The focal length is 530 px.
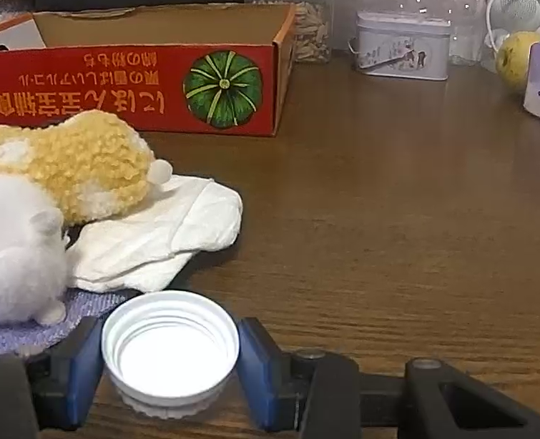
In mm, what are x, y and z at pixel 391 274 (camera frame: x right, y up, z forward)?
(58, -26, 249)

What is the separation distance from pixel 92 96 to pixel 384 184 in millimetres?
229

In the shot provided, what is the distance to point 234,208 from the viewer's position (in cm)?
25.9

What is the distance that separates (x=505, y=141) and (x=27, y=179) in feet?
1.170

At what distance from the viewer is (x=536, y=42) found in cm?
43.5

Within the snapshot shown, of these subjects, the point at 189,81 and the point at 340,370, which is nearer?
the point at 340,370

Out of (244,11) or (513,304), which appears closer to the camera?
(513,304)

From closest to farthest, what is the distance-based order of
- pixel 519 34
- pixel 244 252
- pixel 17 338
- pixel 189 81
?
pixel 17 338 < pixel 244 252 < pixel 189 81 < pixel 519 34

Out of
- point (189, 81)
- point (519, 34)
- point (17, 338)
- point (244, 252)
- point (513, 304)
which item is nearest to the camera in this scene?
point (17, 338)

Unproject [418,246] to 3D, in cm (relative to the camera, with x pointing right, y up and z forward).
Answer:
(7.7, -1.4, 27.0)

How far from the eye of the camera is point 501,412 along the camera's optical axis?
78mm

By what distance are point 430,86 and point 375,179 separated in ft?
0.796

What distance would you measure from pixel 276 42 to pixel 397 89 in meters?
0.198

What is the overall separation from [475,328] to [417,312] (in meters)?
0.027

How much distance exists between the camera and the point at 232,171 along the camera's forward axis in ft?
1.124

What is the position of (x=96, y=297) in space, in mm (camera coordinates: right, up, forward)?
(-73, -34, 217)

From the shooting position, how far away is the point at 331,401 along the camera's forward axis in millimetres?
82

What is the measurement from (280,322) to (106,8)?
505 mm

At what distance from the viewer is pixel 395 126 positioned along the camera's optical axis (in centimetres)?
42.0

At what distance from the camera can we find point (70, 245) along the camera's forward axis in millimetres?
238

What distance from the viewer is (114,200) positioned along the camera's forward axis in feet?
0.795

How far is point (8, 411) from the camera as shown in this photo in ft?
0.228
